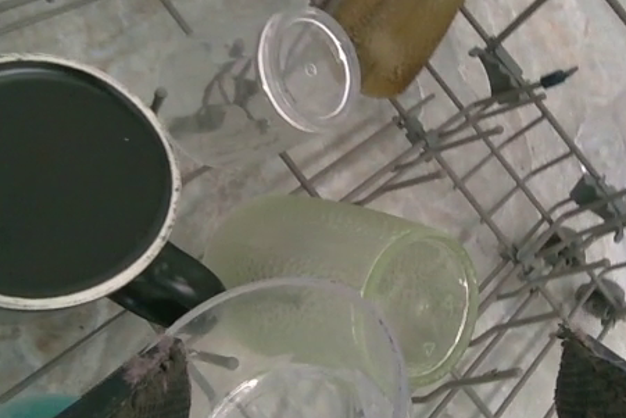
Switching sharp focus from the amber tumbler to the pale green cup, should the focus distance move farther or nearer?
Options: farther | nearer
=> nearer
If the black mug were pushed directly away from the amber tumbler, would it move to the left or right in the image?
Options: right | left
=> left
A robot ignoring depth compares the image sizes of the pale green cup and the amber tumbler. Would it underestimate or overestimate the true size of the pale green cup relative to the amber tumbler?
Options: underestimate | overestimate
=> overestimate
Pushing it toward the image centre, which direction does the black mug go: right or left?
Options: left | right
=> right
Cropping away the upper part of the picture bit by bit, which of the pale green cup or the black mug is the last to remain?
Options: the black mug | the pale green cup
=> the pale green cup
